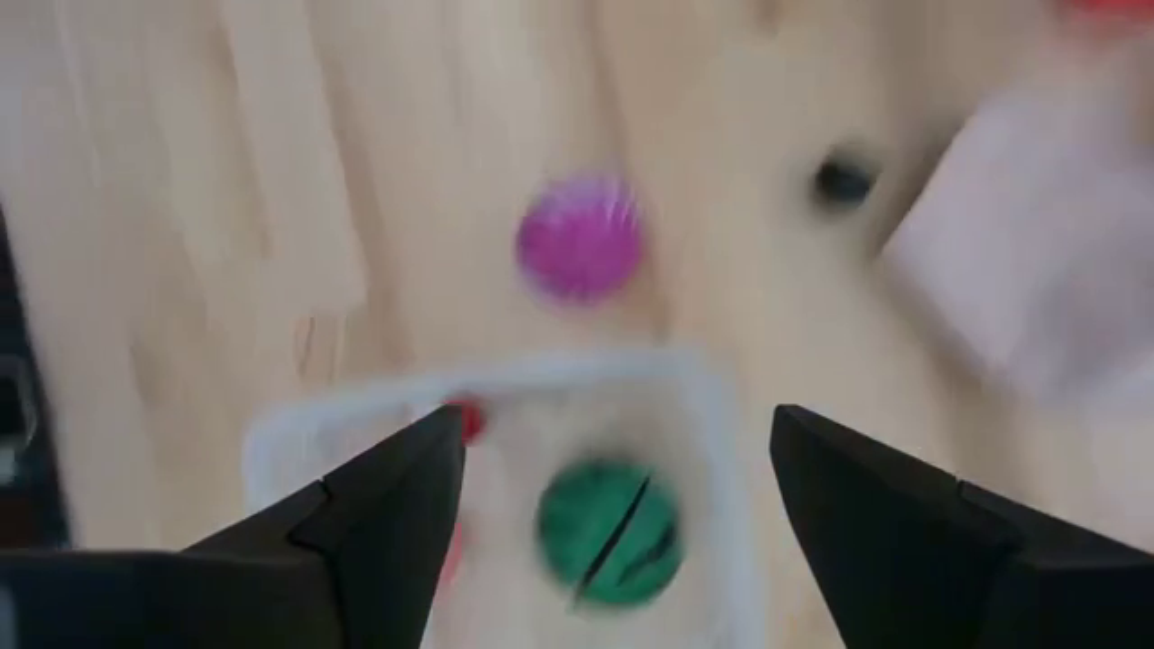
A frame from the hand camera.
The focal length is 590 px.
the green round ball @ [612, 529] est. width: 5.4 centimeters
the purple fruit @ [577, 238] distance from the green round ball @ [612, 529]: 11.1 centimeters
